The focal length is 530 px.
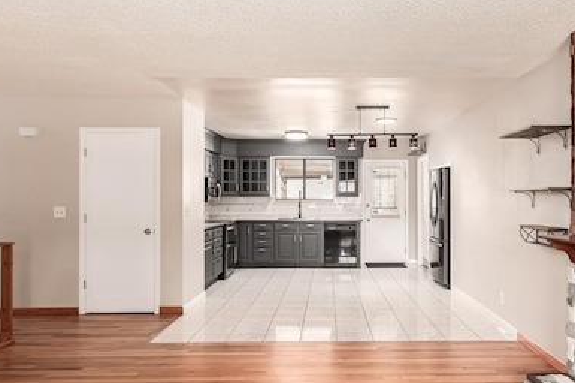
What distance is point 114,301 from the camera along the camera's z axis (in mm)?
6152

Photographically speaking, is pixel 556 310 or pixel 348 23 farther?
pixel 556 310

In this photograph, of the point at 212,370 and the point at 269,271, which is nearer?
the point at 212,370

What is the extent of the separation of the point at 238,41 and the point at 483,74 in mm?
2189

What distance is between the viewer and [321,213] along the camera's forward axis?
33.6ft

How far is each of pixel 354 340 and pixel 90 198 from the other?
3.36m

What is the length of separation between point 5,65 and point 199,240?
3.14 metres

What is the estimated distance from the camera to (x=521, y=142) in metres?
4.60

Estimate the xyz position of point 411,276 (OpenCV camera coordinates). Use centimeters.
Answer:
(207, 140, 866)

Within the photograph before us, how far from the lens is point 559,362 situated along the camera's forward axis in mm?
3873

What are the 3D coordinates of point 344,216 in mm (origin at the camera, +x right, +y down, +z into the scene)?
(1116, 476, 10208)

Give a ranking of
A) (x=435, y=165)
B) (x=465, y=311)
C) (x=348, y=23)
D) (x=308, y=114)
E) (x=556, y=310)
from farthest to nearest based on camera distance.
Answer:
1. (x=435, y=165)
2. (x=308, y=114)
3. (x=465, y=311)
4. (x=556, y=310)
5. (x=348, y=23)

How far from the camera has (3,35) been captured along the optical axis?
12.3 feet

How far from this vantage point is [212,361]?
14.5ft

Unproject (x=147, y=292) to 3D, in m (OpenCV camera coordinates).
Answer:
(-1.56, 1.13, 6.14)

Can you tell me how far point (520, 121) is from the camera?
4.71 meters

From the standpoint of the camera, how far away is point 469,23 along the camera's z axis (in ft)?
10.5

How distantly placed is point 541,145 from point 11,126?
5543 mm

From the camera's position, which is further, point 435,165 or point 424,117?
point 435,165

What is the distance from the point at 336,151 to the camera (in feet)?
32.9

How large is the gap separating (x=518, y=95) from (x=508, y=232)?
1311 millimetres

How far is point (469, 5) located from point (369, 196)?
24.1 feet

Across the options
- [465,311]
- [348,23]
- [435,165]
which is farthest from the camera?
[435,165]
